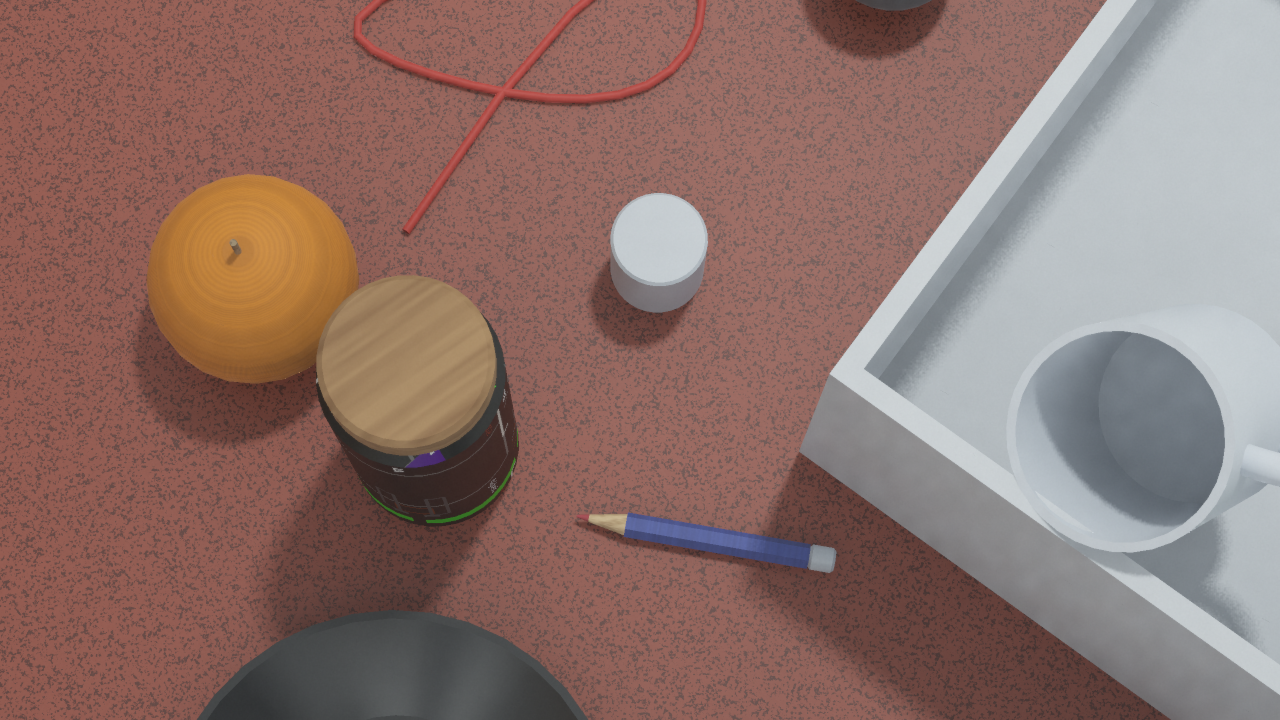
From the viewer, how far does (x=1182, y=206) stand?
0.852m

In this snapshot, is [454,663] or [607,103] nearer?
[454,663]

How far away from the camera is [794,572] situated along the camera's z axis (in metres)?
0.819

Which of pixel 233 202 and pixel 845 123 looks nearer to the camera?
pixel 233 202

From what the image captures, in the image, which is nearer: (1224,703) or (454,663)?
(1224,703)

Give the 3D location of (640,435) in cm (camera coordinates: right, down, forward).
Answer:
(0.0, 2.8, 83.1)

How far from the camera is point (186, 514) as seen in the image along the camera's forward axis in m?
0.822

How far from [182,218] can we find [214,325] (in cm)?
4.1

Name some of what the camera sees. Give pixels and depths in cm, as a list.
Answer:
- cylinder [658, 252]: 80.9 cm

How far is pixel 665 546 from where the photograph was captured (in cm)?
82.1

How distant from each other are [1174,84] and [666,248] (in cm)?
21.4

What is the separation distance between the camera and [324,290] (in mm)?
785

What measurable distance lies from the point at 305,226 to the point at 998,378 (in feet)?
0.853

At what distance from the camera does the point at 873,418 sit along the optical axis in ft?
2.378

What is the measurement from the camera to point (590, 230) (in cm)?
85.0

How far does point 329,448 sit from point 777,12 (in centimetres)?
24.1

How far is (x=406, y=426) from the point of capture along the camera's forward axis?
69.4cm

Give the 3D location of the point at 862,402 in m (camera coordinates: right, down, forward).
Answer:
(0.071, 0.014, 0.717)
